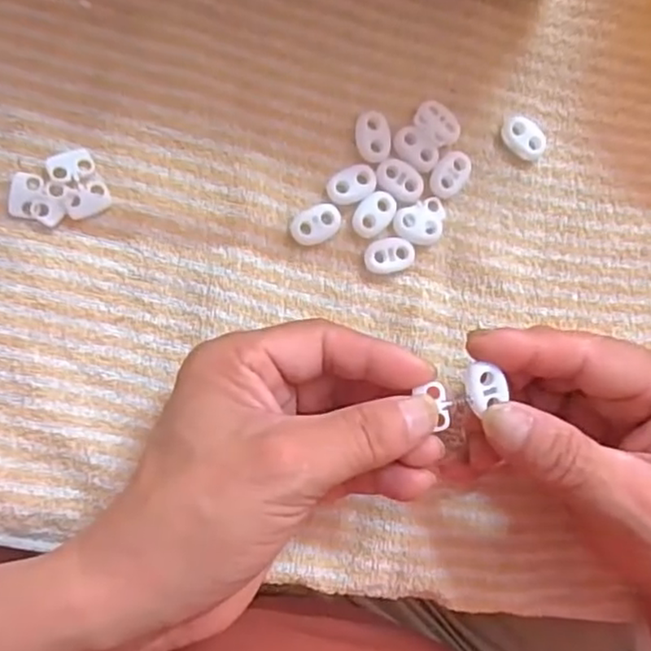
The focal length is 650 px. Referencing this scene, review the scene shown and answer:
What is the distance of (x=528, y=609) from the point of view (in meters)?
0.296

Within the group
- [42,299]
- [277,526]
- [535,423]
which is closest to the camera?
[277,526]

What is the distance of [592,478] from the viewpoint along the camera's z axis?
226 mm

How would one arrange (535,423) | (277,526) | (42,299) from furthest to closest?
(42,299) > (535,423) > (277,526)

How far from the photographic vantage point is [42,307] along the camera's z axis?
0.871 ft

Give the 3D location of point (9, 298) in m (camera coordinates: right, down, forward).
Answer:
(-0.128, -0.011, 0.265)

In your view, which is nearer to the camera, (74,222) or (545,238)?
(74,222)

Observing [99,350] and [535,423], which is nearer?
[535,423]

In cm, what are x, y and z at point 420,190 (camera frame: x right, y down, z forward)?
(4.2, -6.0, 29.0)

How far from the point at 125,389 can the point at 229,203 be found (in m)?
0.090

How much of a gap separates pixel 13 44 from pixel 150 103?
5.8 cm

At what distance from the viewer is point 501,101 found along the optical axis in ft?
0.999

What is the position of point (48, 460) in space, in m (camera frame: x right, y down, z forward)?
(-0.112, 0.055, 0.263)

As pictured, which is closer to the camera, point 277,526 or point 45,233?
point 277,526

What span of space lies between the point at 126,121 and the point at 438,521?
21.9 cm

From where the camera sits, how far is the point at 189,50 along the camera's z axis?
28.0cm

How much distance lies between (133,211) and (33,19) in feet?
0.286

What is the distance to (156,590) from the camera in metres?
0.194

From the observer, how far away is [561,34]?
311 mm

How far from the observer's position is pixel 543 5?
0.310 m

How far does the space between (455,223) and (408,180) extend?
3.1 centimetres

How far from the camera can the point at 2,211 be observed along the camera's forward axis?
26.5 centimetres

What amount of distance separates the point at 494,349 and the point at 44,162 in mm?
193
